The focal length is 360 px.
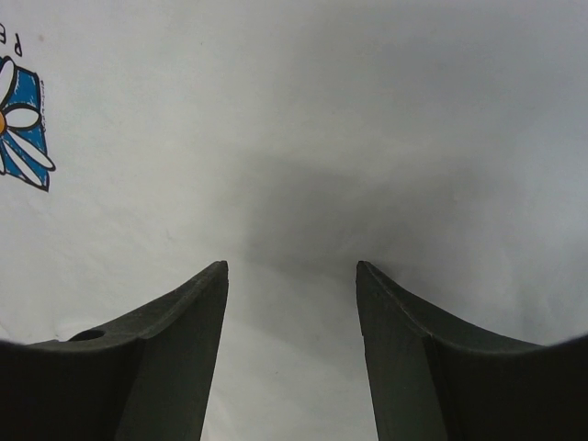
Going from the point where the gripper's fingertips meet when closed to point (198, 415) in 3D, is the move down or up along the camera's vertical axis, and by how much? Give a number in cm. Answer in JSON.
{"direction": "down", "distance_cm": 3.8}

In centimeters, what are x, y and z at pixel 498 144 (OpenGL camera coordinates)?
(6.6, 2.6, -11.6)

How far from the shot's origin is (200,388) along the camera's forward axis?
0.108 m

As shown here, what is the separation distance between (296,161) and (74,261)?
0.567 ft

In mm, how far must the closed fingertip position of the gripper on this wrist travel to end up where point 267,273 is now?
27

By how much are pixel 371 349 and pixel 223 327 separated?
10.5 centimetres

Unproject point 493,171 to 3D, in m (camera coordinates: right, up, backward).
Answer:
(0.066, 0.018, -0.119)

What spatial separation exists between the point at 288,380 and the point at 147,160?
5.40 inches

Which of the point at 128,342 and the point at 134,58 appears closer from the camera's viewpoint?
the point at 128,342

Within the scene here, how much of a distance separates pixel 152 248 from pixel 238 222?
61mm

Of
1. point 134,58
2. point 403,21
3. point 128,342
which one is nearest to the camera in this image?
point 128,342

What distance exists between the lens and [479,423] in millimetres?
56

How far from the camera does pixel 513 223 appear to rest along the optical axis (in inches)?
4.83

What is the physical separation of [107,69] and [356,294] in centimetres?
15.0

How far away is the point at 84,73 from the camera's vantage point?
0.550 ft

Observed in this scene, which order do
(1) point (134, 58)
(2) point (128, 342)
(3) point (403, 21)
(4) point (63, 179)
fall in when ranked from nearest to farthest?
(2) point (128, 342), (3) point (403, 21), (1) point (134, 58), (4) point (63, 179)

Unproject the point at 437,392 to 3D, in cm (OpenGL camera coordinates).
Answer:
(2.6, -3.0, -6.4)

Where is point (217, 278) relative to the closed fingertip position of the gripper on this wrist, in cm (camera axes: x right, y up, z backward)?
(-2.6, 0.0, 2.1)

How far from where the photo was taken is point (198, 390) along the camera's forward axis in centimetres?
10.6

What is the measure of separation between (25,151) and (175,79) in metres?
0.120

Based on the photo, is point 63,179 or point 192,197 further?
point 63,179

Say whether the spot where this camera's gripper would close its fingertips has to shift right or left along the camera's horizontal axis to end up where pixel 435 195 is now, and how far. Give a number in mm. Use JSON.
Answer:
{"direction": "right", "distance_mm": 52}

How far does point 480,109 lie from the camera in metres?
0.114

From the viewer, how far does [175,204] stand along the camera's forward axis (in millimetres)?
178

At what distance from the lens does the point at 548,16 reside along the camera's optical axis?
99 millimetres

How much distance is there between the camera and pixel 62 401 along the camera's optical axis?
0.164 feet

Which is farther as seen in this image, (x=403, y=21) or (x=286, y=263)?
(x=286, y=263)
